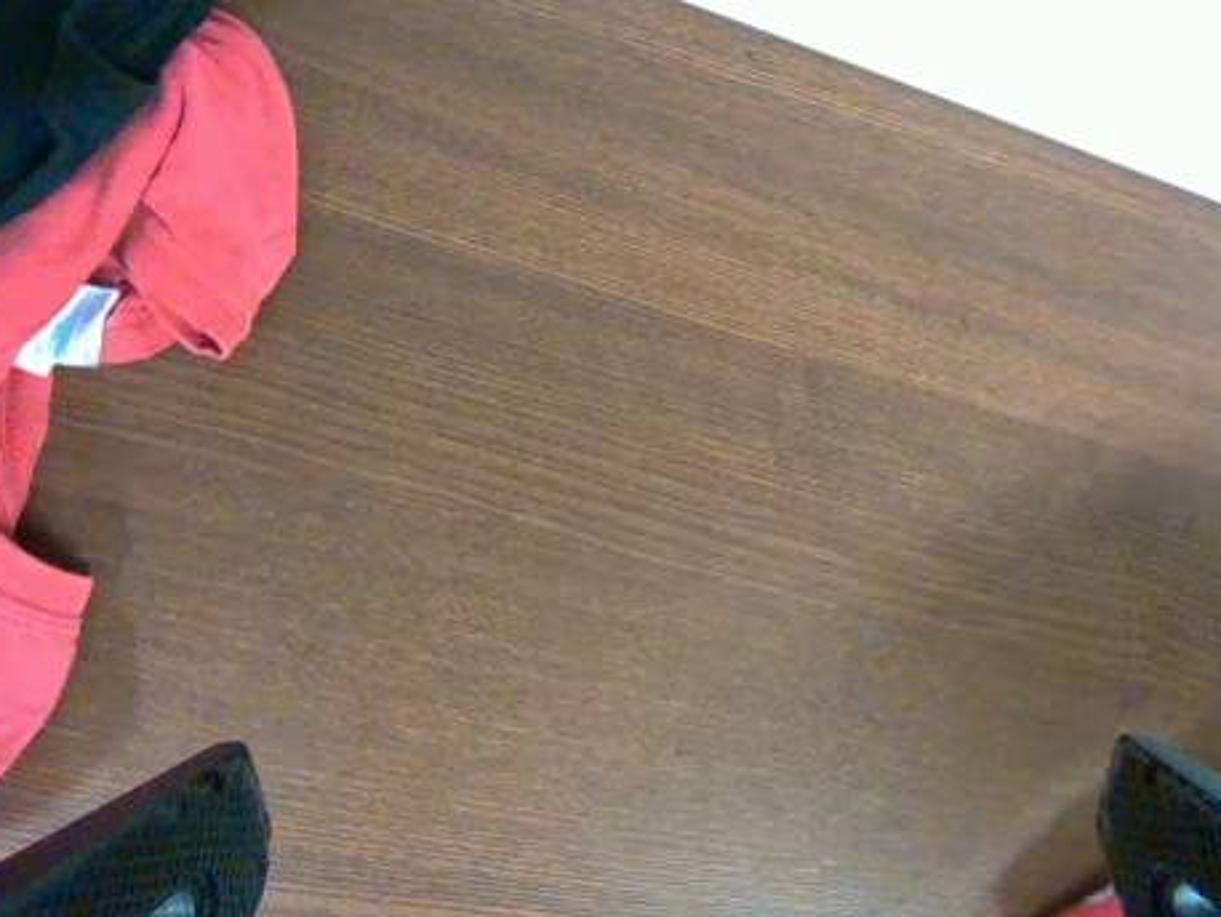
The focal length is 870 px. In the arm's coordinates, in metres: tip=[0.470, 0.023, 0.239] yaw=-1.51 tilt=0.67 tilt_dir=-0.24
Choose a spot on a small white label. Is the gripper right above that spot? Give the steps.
Small white label: pixel (62, 345)
Where the gripper would land: (538, 681)
Offset right in the picture ≈ -0.172 m
Offset up in the picture ≈ 0.117 m
Picture right, in the arm's axes = (cos(yaw), sin(yaw)) = (cos(-1.51), sin(-1.51)) = (0.061, -0.998)
Picture up, in the arm's axes = (-sin(yaw), cos(yaw)) = (0.998, 0.061)
Move = offset right × picture right + offset up × picture up = -0.172 × (0.061, -0.998) + 0.117 × (0.998, 0.061) = (0.106, 0.179) m
Target = tip + move = (0.470, 0.023) + (0.106, 0.179) = (0.576, 0.202) m
Distance to move = √(0.106² + 0.179²) = 0.208 m
Lined up (within 0.02 m)? 0.208 ≥ 0.02, so no
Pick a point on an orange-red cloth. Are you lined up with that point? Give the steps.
Orange-red cloth: pixel (169, 222)
Where the gripper would land: (538, 681)
Offset right in the picture ≈ -0.135 m
Offset up in the picture ≈ 0.156 m
Picture right, in the arm's axes = (cos(yaw), sin(yaw)) = (cos(-1.51), sin(-1.51)) = (0.061, -0.998)
Picture up, in the arm's axes = (-sin(yaw), cos(yaw)) = (0.998, 0.061)
Move = offset right × picture right + offset up × picture up = -0.135 × (0.061, -0.998) + 0.156 × (0.998, 0.061) = (0.147, 0.144) m
Target = tip + move = (0.470, 0.023) + (0.147, 0.144) = (0.617, 0.167) m
Distance to move = √(0.147² + 0.144²) = 0.206 m
Lined up (within 0.02 m)? 0.206 ≥ 0.02, so no
